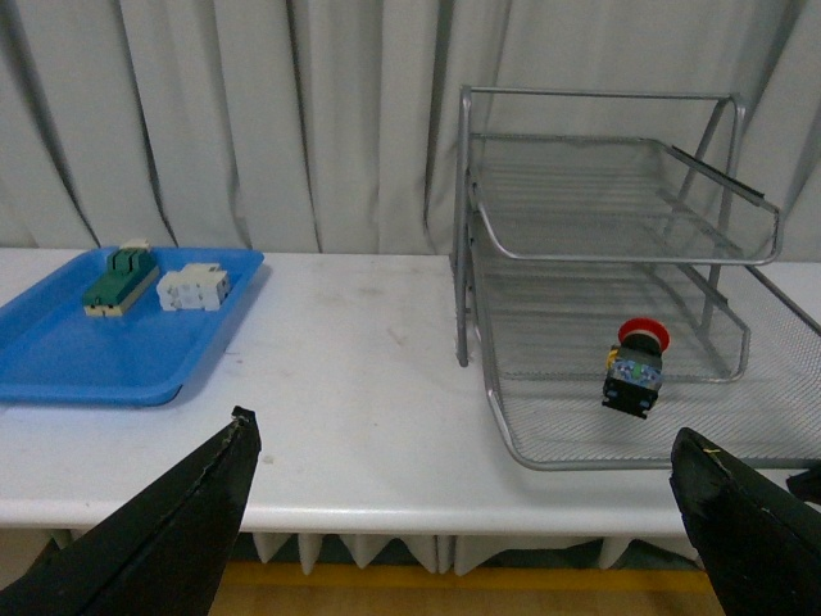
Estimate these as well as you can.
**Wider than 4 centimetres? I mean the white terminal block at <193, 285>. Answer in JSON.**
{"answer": true}

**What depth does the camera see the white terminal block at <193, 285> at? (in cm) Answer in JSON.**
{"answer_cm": 61.4}

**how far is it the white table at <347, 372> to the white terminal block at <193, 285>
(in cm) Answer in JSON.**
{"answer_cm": 23.1}

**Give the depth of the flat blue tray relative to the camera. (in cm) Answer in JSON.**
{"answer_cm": 55.0}

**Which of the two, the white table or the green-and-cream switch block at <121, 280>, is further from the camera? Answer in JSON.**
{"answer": "green-and-cream switch block"}

